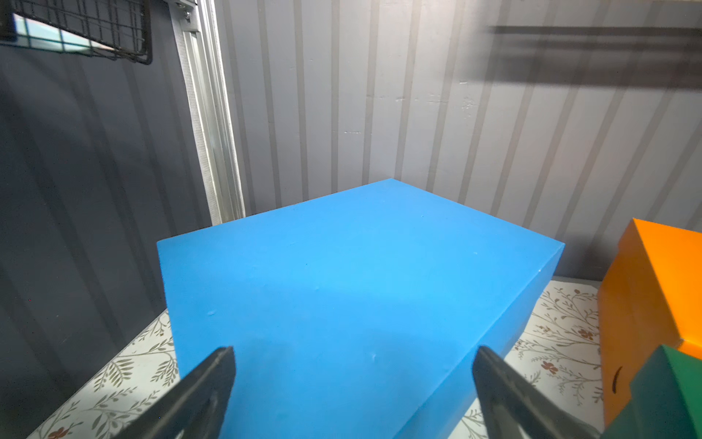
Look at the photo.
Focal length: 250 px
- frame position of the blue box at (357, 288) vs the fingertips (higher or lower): Higher.
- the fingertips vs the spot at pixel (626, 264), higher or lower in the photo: Lower.
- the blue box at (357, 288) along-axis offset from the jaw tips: 8 centimeters.
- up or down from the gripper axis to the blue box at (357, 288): Down.
